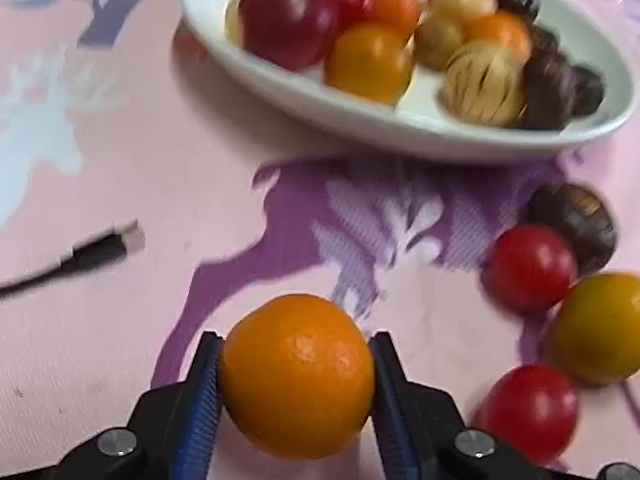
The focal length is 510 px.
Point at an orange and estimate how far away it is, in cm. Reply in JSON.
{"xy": [294, 363], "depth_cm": 9.8}
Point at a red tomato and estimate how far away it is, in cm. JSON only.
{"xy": [532, 407], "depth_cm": 11.8}
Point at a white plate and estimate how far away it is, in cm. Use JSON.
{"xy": [417, 128], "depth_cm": 16.8}
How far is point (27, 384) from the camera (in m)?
0.13
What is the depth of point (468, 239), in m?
0.19
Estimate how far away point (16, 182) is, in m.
0.18
